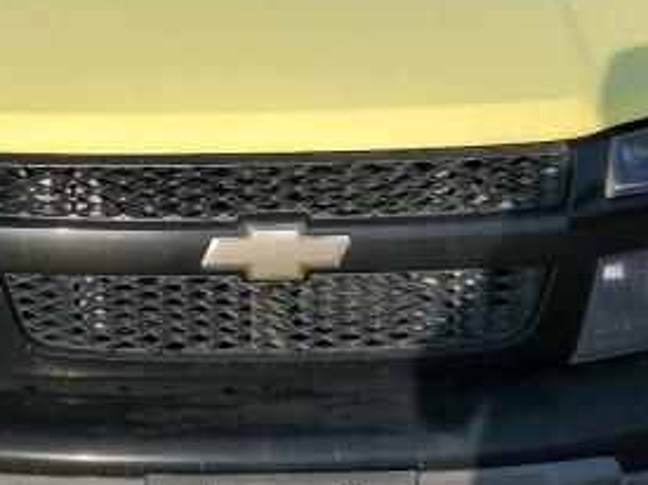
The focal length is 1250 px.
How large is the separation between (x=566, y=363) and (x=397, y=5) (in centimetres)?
76

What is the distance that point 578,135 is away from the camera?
2.16 m

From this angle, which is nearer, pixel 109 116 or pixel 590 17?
pixel 109 116

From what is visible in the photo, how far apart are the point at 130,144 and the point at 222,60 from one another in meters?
0.27

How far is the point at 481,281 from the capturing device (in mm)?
2193

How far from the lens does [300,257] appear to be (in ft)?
6.77

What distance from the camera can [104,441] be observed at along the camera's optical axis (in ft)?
6.67

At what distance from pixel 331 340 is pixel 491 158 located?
16.1 inches

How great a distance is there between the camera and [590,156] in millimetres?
2173

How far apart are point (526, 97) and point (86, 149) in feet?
2.47

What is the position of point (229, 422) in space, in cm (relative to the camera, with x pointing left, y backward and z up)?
(16, -207, -29)

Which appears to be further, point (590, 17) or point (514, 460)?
point (590, 17)

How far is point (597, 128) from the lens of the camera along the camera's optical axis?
218 cm

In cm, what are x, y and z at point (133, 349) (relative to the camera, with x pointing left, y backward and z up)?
(33, -214, -18)

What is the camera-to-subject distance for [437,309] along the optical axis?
2.19 metres

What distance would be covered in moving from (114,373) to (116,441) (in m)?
0.14

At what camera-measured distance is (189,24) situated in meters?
2.34

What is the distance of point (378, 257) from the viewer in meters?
2.08

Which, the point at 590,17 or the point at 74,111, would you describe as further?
the point at 590,17

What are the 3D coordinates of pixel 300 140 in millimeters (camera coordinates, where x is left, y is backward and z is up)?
(39, -2043, 168)

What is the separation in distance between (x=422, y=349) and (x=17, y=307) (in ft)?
2.30
